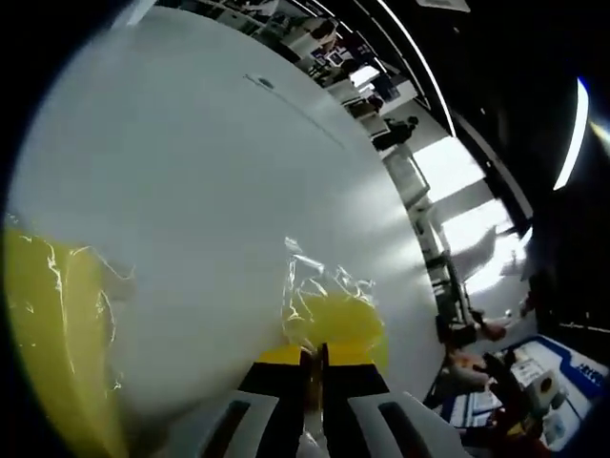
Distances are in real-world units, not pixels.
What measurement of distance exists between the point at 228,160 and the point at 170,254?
0.09m

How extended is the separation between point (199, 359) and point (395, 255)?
36.8 cm

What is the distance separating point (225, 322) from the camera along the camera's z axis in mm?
88

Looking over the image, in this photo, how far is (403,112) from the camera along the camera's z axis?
14.231 ft

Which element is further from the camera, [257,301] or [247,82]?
[247,82]

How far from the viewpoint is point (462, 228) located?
3268 mm

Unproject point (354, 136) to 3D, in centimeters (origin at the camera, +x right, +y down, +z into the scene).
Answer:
(13.2, -37.6, 60.1)

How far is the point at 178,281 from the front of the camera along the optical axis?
3.08 inches

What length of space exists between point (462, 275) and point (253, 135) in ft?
3.19

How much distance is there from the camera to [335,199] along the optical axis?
0.831 ft

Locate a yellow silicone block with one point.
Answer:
(335, 316)

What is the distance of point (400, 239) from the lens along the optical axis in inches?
18.30

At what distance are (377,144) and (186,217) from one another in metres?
3.43

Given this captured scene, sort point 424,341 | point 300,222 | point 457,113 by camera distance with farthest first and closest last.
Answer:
point 457,113 > point 424,341 > point 300,222

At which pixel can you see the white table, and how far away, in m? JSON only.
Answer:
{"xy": [210, 182], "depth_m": 0.115}

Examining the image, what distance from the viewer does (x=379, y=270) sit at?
0.28 m

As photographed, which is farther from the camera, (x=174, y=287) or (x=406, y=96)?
(x=406, y=96)

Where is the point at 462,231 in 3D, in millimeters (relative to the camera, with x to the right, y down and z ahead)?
(2964, -339, 3259)

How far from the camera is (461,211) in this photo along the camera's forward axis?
10.892 feet
